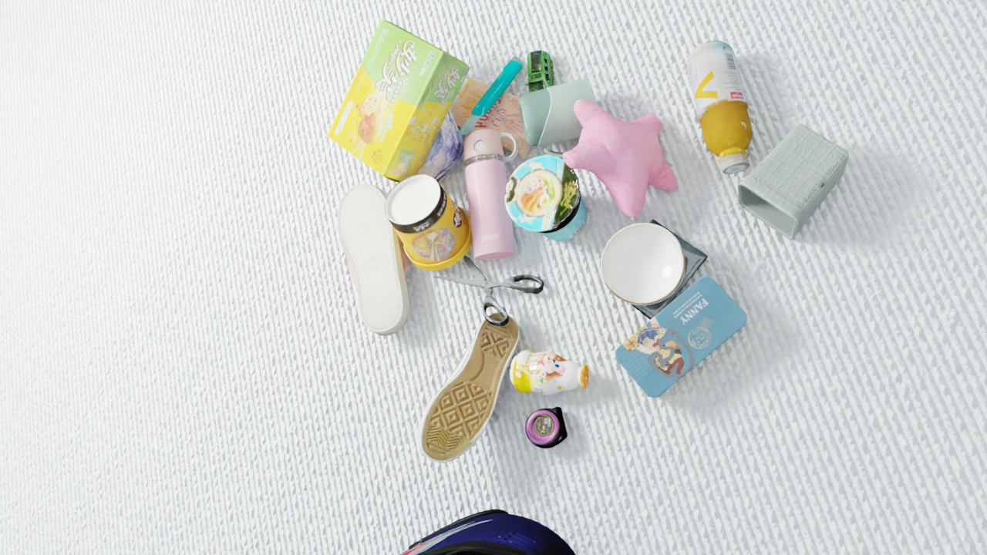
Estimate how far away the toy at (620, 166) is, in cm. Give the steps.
Edges: (576, 102), (677, 188)
Actual span ≈ 18.8 cm
Apparent span = √((677 − 576)² + (188 − 102)²) = 133 px
Focal length ≈ 710 px
Distance = focal length × actual span ÷ apparent span = 710 × 18.8 ÷ 133 = 100.4 cm
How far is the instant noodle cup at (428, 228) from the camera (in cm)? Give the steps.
Edges: (408, 177), (453, 265)
Actual span ≈ 15.3 cm
Apparent span = √((453 − 408)² + (265 − 177)²) = 99 px
Distance = focal length × actual span ÷ apparent span = 710 × 15.3 ÷ 99 = 109.7 cm
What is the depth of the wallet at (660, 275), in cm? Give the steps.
Edges: (608, 241), (682, 291)
Actual span ≈ 12.8 cm
Apparent span = √((682 − 608)² + (291 − 241)²) = 89 px
Distance = focal length × actual span ÷ apparent span = 710 × 12.8 ÷ 89 = 102.1 cm
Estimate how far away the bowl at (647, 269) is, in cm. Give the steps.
Edges: (600, 264), (685, 264)
Actual span ≈ 11.8 cm
Apparent span = 685 − 600 = 85 px
Distance = focal length × actual span ÷ apparent span = 710 × 11.8 ÷ 85 = 98.6 cm
